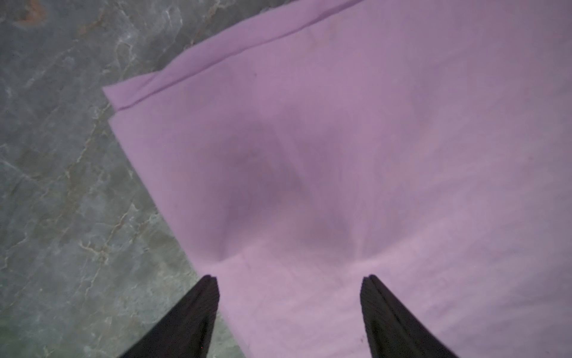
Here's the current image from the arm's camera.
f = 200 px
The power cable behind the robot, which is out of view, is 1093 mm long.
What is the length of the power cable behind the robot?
1093 mm
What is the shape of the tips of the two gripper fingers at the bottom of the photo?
The tips of the gripper fingers are rounded.
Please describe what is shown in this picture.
The picture shows a pinkish-lavender piece of fabric lying on a grey-green surface with pale veins, with two dark gripper fingers at the bottom edge.
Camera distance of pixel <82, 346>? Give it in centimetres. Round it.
16 cm.
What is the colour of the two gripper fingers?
The two gripper fingers are black.
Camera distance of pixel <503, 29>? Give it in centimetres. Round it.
10 cm.
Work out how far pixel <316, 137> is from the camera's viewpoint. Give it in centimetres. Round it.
11 cm.
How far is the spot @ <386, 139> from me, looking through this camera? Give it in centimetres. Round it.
11 cm.
